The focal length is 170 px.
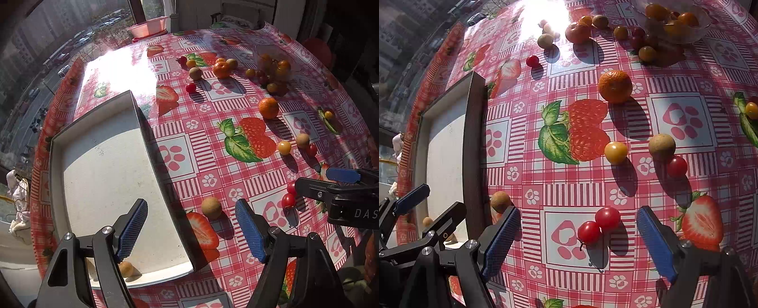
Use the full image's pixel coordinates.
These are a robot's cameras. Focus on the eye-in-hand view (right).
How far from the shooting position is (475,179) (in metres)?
0.216

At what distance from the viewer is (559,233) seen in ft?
0.567

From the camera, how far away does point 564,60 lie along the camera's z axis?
0.232 meters

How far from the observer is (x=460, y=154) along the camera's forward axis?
25.3 centimetres

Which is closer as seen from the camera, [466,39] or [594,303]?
[594,303]

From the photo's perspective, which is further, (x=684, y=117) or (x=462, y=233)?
(x=462, y=233)

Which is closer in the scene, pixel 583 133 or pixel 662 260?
pixel 662 260

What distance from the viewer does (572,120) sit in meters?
0.201

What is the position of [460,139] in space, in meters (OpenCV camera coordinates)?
(-0.192, -0.027, 0.263)

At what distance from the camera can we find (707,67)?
157 mm

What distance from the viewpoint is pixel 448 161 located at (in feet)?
0.864

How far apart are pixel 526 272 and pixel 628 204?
0.149 meters

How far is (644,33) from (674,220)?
0.243m

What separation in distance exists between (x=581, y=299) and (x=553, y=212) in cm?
11.0

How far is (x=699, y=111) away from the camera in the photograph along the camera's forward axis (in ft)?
0.497

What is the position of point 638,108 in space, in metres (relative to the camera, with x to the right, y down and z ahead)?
(0.078, -0.052, 0.178)

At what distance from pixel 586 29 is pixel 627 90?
13.1 centimetres
